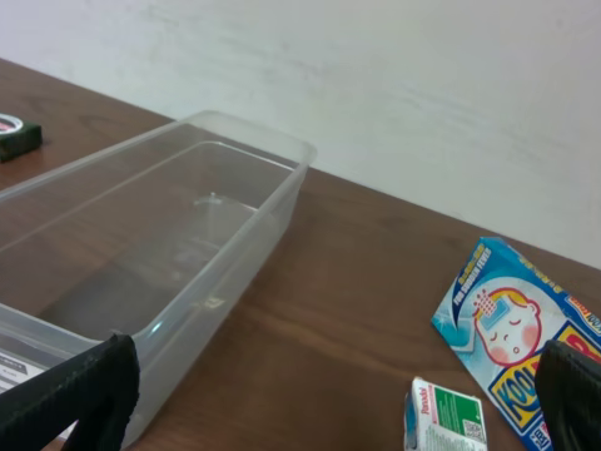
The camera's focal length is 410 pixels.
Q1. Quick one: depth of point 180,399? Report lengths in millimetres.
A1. approx. 267 mm

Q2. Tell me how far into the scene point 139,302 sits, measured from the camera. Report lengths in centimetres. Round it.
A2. approx. 33 cm

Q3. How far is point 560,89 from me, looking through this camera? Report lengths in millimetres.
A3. approx. 480 mm

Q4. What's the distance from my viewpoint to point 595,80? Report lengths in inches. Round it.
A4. approx. 18 in

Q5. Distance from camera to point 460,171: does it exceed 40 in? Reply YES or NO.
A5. NO

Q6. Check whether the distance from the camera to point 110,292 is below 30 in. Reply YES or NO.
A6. YES

